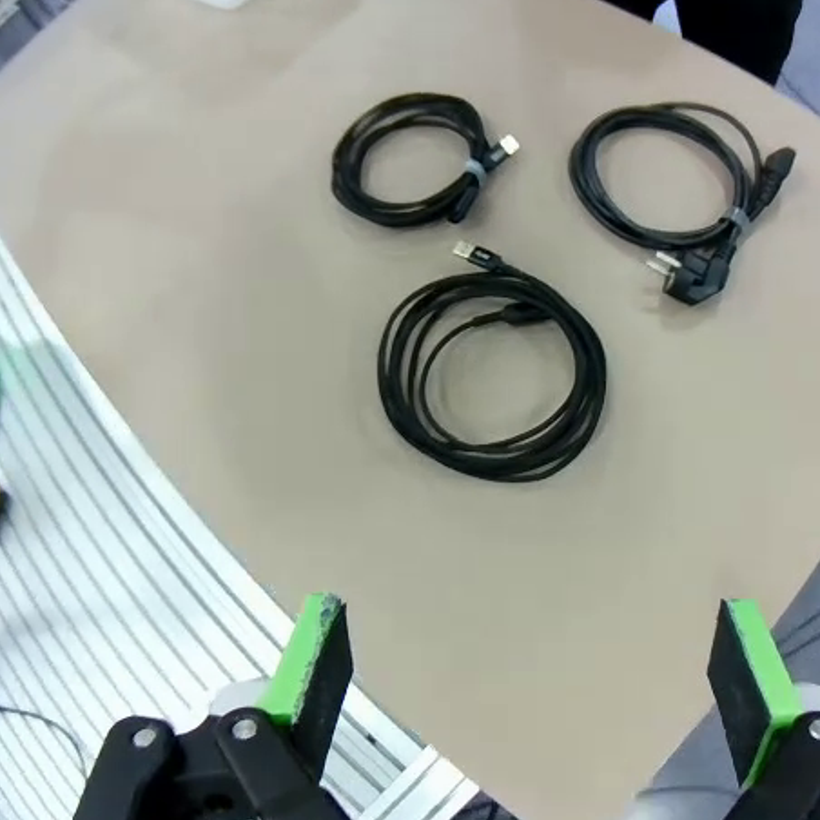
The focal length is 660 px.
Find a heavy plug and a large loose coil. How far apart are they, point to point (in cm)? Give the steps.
Heavy plug: at (708, 274), depth ≈ 44.9 cm
Large loose coil: at (403, 380), depth ≈ 46.4 cm
Offset in the image plane ≈ 23.1 cm
Depth offset = 46.4 − 44.9 = 1.5 cm
Straight-line distance = √(offset in the image plane² + depth offset²) = √(23.1² + 1.5²) = 23.1 cm
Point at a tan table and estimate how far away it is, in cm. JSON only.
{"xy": [799, 392], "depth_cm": 44.0}
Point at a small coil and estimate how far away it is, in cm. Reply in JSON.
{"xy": [354, 165], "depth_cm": 51.4}
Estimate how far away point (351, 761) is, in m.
0.53
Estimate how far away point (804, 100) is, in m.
1.58
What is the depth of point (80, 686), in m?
0.56
